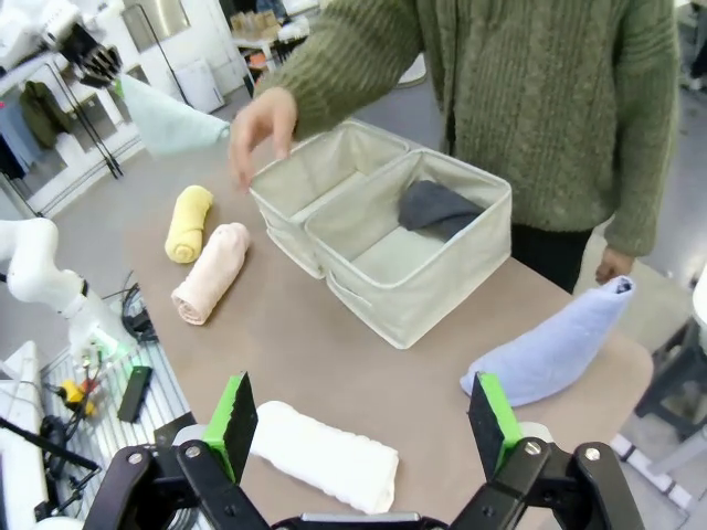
**Say whether the spot at pixel (478, 193) is located less than 41 inches from the camera that shot this. Answer yes or no.**
yes

**Identify the one closer to the camera: the spot at pixel (65, 324) or the white towel @ (327, 459). Tell me briefly.**
The white towel @ (327, 459) is closest.

**checking depth order, the spot at pixel (621, 438) or the spot at pixel (151, 67) nearer the camera? Tell me briefly.**
That's the spot at pixel (621, 438).

**what depth is the spot at pixel (512, 404) at
Tell me briefly.**
That's 19.7 inches.

**Compute the depth of the spot at pixel (410, 108) in camera coordinates. Tell me briefly.**
Approximately 114.5 inches.

**What's the straight distance from the white towel @ (327, 459) over to the spot at pixel (512, 404)? Tell me briefly.**
Looks like 10.1 inches.

**What depth does the camera see the spot at pixel (106, 306) at? Tell me briefly.**
Looks like 37.6 inches.

